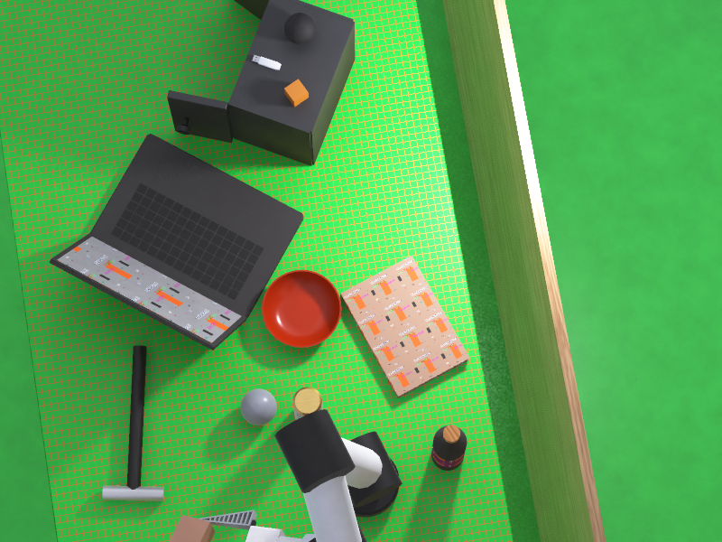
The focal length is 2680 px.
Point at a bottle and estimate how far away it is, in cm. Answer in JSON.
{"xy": [448, 447], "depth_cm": 472.8}
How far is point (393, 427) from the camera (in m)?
4.91
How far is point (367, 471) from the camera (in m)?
4.57
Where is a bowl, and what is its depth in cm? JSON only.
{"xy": [301, 308], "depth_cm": 496.0}
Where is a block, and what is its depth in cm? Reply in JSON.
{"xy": [296, 92], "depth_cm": 479.4}
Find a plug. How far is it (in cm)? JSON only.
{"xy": [266, 62], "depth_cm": 483.2}
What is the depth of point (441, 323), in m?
4.94
